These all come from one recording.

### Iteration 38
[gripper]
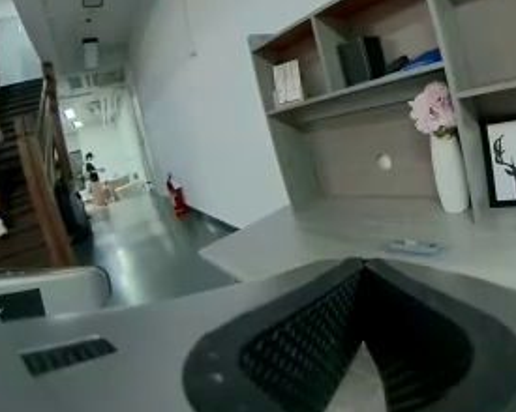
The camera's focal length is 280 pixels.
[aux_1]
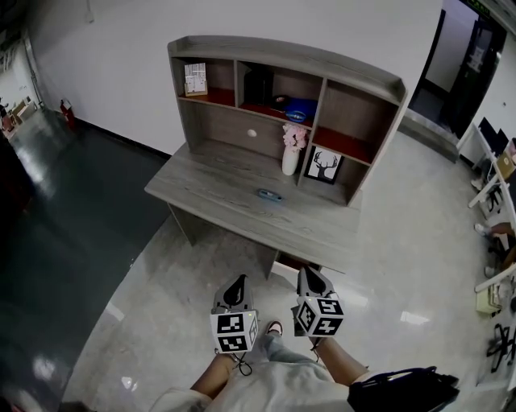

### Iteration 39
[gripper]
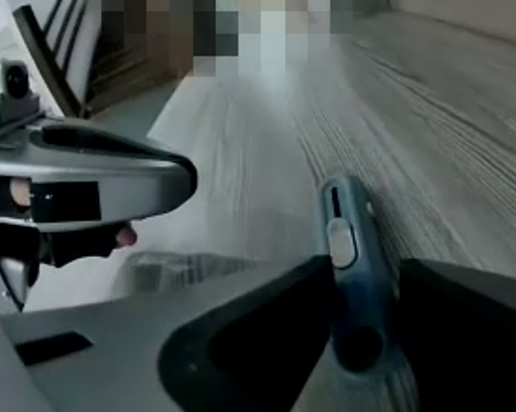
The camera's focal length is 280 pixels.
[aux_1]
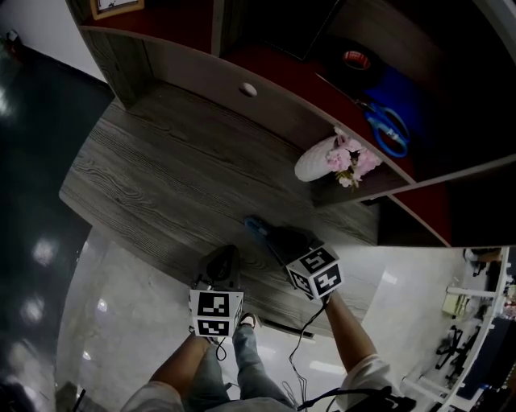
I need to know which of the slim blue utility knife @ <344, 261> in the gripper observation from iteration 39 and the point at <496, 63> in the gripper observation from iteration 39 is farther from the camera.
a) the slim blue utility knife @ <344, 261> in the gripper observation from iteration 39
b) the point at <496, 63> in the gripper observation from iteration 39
b
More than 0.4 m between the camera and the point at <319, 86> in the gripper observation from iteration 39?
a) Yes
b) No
b
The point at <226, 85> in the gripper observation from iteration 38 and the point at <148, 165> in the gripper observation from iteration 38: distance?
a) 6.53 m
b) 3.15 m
b
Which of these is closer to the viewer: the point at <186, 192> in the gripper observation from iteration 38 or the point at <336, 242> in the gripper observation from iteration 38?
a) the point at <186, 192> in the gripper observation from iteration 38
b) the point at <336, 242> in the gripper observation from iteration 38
b
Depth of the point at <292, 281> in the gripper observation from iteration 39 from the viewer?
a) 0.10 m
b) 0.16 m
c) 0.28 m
a
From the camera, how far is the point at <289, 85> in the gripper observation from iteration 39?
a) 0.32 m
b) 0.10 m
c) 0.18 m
a
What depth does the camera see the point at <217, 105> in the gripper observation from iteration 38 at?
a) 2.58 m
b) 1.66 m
b
